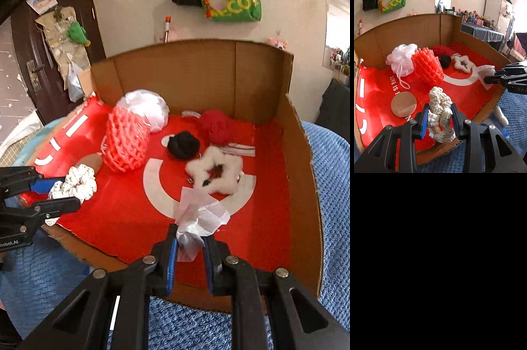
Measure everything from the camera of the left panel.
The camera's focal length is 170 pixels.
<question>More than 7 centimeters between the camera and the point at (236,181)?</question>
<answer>yes</answer>
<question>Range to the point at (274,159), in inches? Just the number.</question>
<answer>6.8</answer>
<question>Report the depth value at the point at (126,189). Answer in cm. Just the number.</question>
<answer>19.5</answer>
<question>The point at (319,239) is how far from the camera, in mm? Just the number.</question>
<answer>59</answer>
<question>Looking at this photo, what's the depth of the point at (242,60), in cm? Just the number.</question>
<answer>17.7</answer>
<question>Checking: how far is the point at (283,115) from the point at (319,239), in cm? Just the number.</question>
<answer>17.5</answer>
